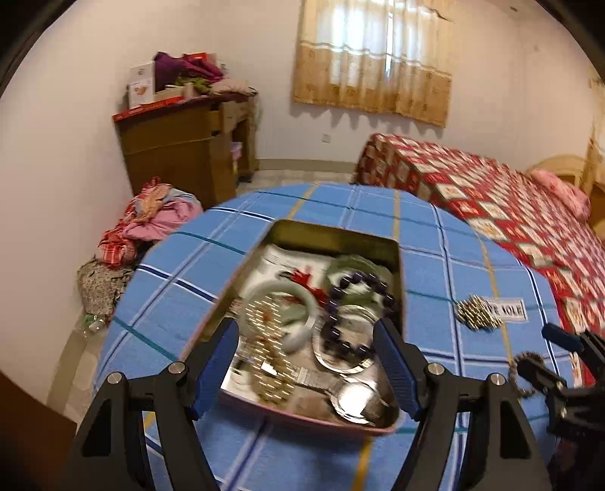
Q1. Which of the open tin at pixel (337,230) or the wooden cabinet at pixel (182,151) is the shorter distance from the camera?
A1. the open tin

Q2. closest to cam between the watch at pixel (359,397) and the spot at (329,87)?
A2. the watch at pixel (359,397)

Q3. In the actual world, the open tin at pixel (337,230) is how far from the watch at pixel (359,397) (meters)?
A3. 0.173 metres

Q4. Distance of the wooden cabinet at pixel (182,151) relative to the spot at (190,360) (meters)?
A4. 1.179 metres

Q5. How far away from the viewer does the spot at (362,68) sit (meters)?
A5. 1.441 metres

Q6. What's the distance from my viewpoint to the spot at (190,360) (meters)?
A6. 0.075 metres

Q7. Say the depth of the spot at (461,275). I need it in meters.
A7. 0.261 metres

